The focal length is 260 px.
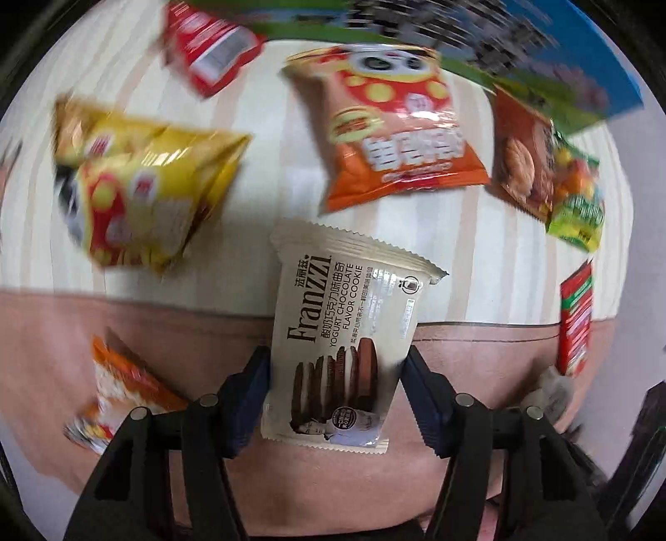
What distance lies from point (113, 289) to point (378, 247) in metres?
0.165

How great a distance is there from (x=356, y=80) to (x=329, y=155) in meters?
0.047

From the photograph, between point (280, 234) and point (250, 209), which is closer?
point (280, 234)

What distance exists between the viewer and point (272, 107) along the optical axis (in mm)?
124

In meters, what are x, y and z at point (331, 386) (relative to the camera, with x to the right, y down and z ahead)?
(-0.001, 0.044, 0.103)

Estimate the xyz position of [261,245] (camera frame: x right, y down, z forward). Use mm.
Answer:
(-39, -20, 133)

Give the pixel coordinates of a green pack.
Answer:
(578, 203)

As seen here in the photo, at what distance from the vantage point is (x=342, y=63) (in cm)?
9.8

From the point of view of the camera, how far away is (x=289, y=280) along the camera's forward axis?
9.7 centimetres

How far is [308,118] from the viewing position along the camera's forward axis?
0.419 feet

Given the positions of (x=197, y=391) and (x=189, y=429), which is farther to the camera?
(x=197, y=391)

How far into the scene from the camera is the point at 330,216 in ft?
0.440

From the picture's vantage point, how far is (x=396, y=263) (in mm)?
96

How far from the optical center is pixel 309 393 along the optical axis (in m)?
0.103

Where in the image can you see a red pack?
[207, 45]

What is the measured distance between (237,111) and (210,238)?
80mm

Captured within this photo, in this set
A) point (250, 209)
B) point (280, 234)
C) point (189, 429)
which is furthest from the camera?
point (250, 209)

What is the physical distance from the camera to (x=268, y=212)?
0.131 metres

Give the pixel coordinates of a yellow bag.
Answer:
(145,187)

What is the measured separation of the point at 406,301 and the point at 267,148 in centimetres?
10.9

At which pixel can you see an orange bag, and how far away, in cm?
(395, 124), 10.9 cm

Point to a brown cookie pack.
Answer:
(525, 162)

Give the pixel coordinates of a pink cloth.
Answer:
[166,333]
